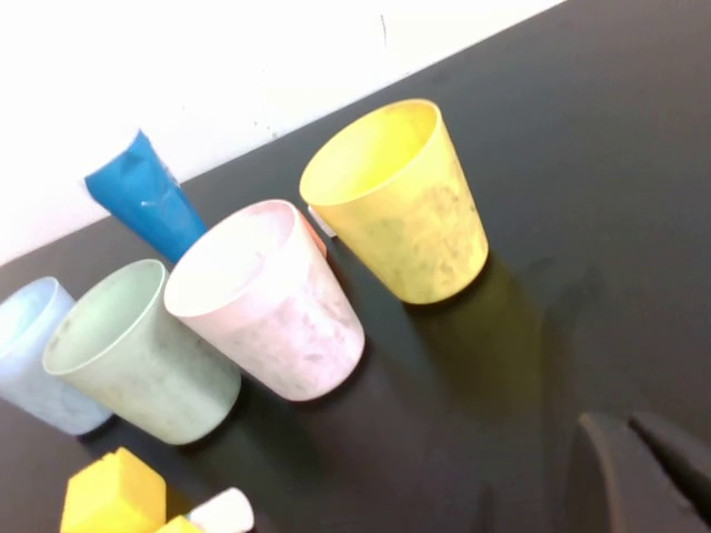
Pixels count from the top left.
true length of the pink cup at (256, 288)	102 mm.
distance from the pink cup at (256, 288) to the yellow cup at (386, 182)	70 mm.
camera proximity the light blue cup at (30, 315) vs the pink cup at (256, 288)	The pink cup.
